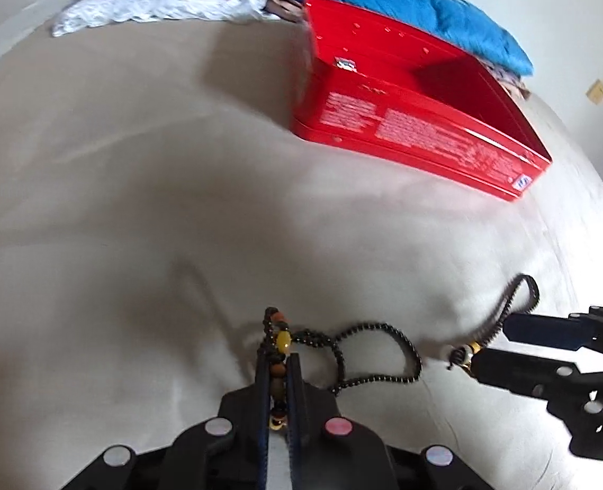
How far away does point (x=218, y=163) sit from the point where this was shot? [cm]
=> 20.8 cm
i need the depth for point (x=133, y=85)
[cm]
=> 24.0 cm
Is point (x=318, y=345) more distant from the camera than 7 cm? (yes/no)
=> Yes
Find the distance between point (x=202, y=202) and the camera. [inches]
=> 7.4 in
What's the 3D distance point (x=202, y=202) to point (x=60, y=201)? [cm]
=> 9.5 cm
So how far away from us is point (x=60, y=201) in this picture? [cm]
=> 16.3 cm
